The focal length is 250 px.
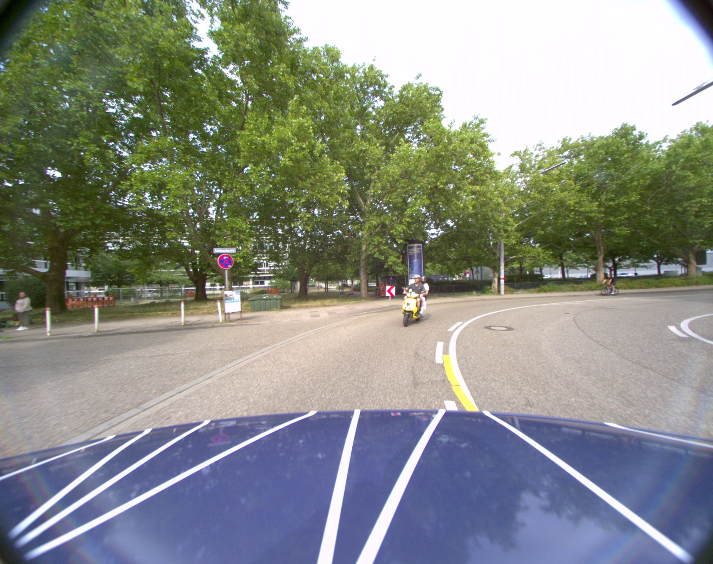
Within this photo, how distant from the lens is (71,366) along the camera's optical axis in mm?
5465

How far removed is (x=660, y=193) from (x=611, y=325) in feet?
69.3

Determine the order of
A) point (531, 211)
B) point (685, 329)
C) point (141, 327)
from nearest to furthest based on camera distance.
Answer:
point (685, 329) < point (141, 327) < point (531, 211)

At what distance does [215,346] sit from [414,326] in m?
6.22

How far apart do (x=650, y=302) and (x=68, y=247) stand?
34743 millimetres

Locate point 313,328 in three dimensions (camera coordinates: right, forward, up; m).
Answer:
(-1.59, 8.92, -1.54)

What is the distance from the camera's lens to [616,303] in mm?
13822

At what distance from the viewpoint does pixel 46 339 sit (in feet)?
28.0

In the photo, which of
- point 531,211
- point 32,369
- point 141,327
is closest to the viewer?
point 32,369

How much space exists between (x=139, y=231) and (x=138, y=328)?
9.02 meters

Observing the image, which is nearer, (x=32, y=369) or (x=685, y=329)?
(x=32, y=369)

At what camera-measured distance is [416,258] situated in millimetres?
17661

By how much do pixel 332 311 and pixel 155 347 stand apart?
7.75 metres

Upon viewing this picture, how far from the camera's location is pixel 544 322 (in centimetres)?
886

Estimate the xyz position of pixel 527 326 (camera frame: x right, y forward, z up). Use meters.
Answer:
(5.58, 8.25, -1.38)

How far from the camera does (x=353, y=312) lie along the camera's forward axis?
1233 cm

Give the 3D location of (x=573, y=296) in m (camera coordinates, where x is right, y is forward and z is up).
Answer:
(16.67, 19.33, -0.88)

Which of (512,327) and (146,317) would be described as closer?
(512,327)

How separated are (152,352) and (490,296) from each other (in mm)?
21540

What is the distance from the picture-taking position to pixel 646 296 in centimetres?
1784

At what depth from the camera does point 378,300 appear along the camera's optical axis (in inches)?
774

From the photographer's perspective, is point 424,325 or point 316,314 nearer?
point 424,325

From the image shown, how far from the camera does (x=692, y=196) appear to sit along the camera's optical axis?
59.4 feet
